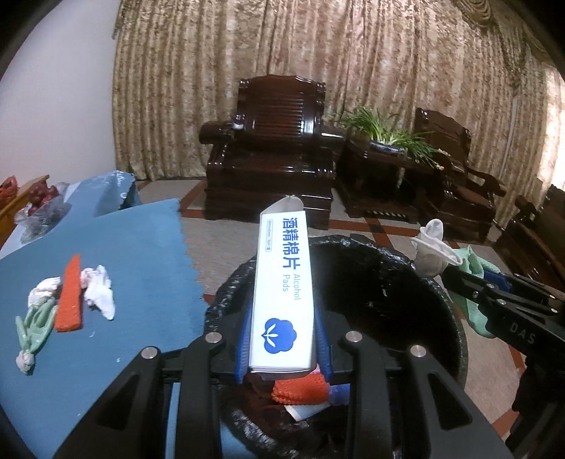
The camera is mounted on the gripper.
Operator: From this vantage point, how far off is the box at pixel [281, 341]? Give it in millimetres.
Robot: roughly 91 mm
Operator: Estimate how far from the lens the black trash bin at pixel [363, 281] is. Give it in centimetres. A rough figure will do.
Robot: roughly 34 cm
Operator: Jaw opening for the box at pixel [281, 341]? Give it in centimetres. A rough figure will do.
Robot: roughly 3 cm
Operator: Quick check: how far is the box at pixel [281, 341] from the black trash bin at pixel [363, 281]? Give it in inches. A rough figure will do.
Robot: roughly 11 in
